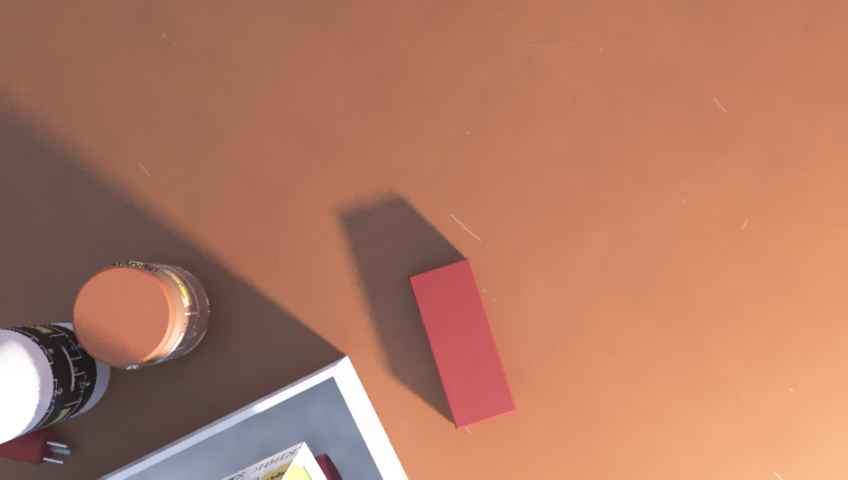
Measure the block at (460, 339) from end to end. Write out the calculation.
Real size ≈ 12.4 cm
Edge pixels: (437, 267), (486, 419)
Size in the image = sqrt((486 - 437)^2 + (419 - 267)^2) = 160 px
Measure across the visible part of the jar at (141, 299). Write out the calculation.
Real size ≈ 7.4 cm
Edge pixels: (141, 262), (141, 367)
Size in the image = 367 - 262 = 105 px
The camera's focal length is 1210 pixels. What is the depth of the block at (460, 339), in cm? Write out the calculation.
Distance = focal length * real size / size in the image = 1210 * 12.4 / 160 = 93.8 cm
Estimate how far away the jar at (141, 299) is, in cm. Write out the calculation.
Distance = focal length * real size / size in the image = 1210 * 7.4 / 105 = 85.3 cm
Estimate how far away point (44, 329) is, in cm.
88.3
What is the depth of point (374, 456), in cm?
85.1
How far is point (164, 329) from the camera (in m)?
0.837
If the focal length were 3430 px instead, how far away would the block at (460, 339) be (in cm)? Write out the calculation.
Distance = focal length * real size / size in the image = 3430 * 12.4 / 160 = 265.8 cm
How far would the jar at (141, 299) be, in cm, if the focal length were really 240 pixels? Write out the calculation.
Distance = focal length * real size / size in the image = 240 * 7.4 / 105 = 16.9 cm
